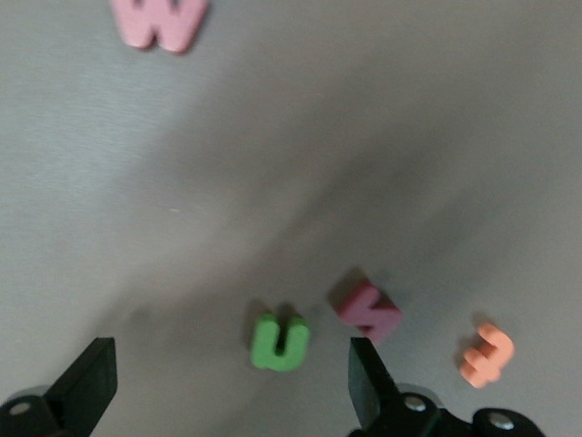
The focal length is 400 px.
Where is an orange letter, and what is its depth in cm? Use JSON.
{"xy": [486, 353], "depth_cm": 19.6}
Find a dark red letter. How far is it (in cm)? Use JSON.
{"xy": [369, 311], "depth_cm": 18.4}
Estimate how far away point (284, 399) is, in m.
0.193
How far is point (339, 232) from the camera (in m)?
0.182
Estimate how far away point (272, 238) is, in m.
0.179
